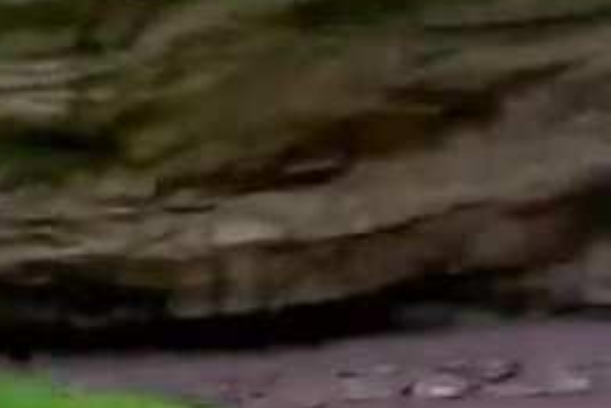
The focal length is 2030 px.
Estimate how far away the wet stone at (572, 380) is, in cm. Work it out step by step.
Edges: (545, 383), (593, 383)
Actual size ≈ 28.4 cm
Apparent size = 593 - 545 = 48 px
Distance from the camera = focal length · actual size / apparent size = 2030 · 28.4 / 48 = 1201.1 cm
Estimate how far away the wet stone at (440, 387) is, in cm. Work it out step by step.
Edges: (410, 388), (469, 386)
Actual size ≈ 36.1 cm
Apparent size = √((469 - 410)² + (388 - 386)²) = 59 px
Distance from the camera = focal length · actual size / apparent size = 2030 · 36.1 / 59 = 1242.1 cm
